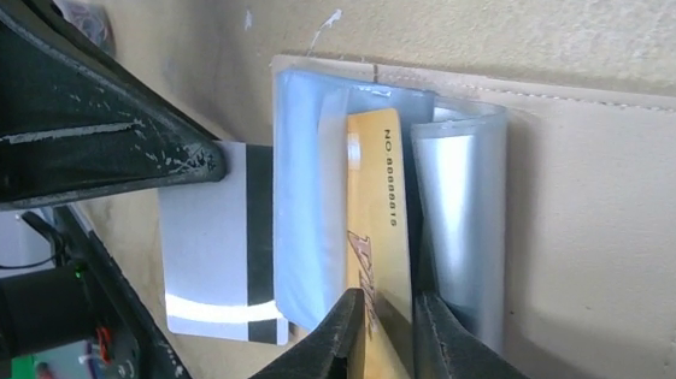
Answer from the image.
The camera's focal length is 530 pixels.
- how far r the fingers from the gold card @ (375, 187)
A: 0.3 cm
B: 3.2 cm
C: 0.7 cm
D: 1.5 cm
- B
